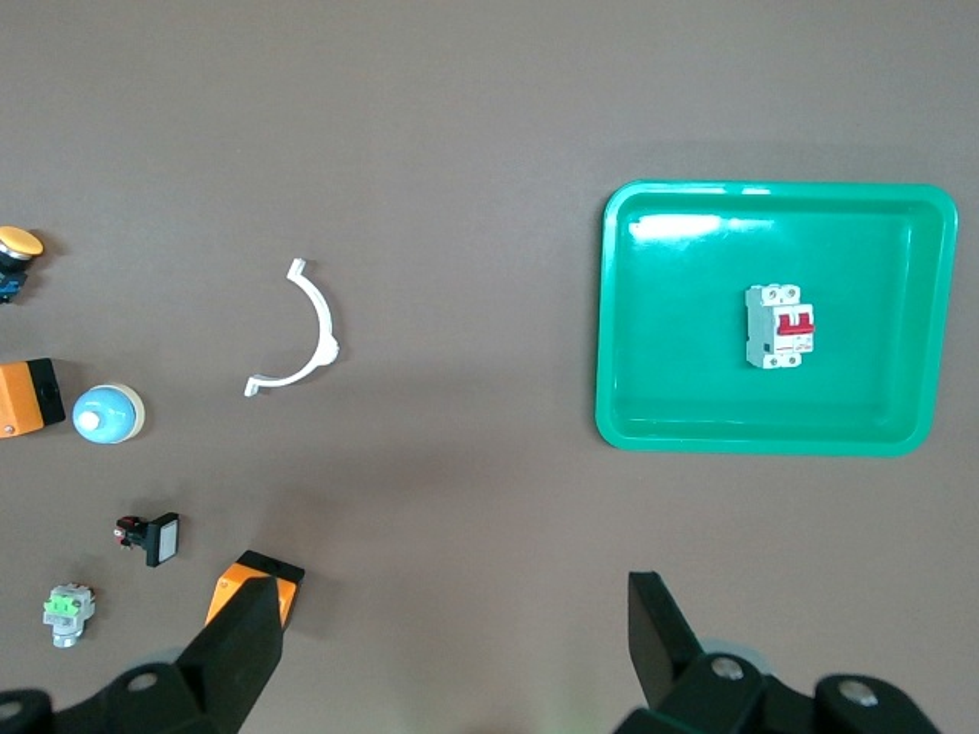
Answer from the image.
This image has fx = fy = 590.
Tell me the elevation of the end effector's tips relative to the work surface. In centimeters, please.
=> 45.5
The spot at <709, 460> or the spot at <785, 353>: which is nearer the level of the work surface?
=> spot at <709, 460>
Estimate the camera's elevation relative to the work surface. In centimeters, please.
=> 60.7
